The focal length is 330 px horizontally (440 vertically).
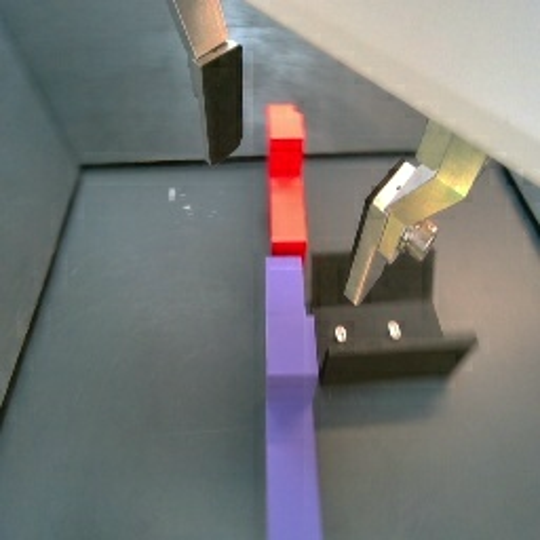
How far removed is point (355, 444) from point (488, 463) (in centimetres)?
10.6

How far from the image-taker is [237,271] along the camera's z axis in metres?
0.351

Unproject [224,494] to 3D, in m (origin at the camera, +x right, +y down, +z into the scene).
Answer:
(-0.030, 0.129, 0.254)

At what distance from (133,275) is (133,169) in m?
0.131

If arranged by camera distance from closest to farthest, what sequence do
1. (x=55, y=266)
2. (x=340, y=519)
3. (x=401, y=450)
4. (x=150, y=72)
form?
(x=340, y=519)
(x=401, y=450)
(x=55, y=266)
(x=150, y=72)

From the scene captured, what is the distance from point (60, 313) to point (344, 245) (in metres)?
0.301

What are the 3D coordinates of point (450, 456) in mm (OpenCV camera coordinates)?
(151, 112, 265)

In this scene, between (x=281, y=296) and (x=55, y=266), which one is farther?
(x=55, y=266)

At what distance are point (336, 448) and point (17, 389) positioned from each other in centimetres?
28.2

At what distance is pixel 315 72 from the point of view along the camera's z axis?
0.410 metres

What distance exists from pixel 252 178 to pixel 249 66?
10.4cm

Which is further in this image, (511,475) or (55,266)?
(55,266)

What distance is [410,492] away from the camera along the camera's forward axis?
25.3 cm

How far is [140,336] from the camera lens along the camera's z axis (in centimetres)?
31.7

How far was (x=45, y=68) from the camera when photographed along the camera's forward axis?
0.399 m

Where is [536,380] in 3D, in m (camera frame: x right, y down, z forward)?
(0.245, 0.073, 0.293)

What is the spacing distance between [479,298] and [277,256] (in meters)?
0.214

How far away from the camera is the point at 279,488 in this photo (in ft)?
0.638

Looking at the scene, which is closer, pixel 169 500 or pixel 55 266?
pixel 169 500

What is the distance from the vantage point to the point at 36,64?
39.7 cm

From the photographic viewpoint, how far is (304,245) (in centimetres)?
28.4

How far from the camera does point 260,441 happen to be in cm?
27.2

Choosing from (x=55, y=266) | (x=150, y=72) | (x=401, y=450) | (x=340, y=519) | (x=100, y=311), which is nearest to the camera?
(x=340, y=519)
